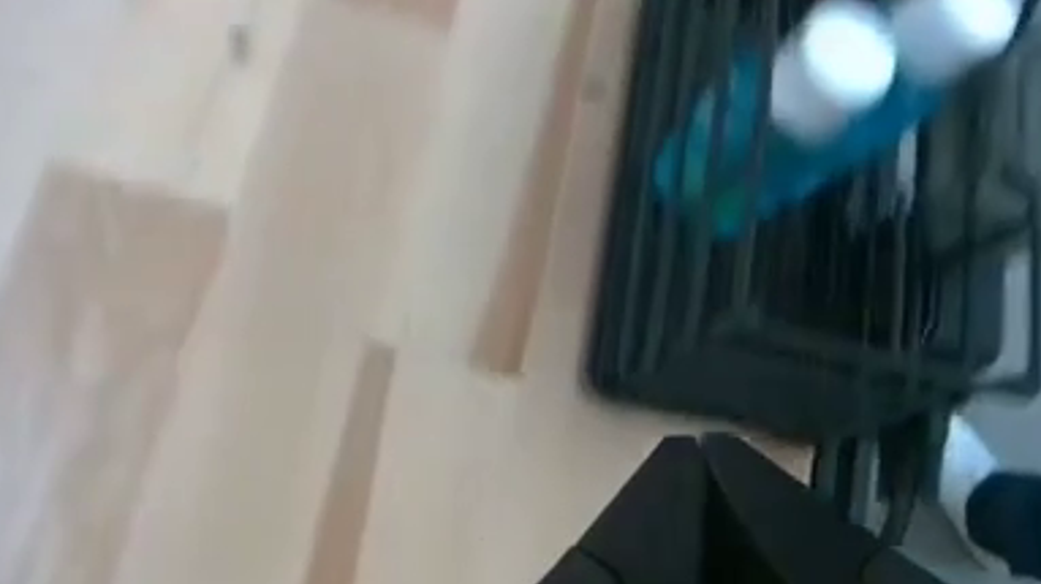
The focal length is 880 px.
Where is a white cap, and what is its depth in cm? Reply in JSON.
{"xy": [833, 69], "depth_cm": 19.0}
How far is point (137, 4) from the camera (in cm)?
24.2
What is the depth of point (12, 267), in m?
0.218
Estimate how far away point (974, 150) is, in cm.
22.1
